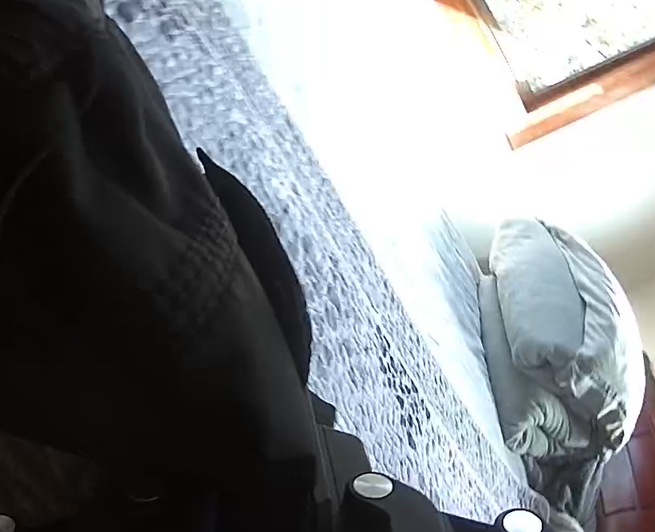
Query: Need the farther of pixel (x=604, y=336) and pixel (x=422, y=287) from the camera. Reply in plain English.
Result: The more distant is pixel (x=604, y=336).
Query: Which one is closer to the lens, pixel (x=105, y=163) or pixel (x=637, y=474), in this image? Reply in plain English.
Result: That's pixel (x=105, y=163).
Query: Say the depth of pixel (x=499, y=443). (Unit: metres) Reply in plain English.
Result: 1.134 metres or so.
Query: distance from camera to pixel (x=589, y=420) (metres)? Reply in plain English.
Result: About 1.303 metres.
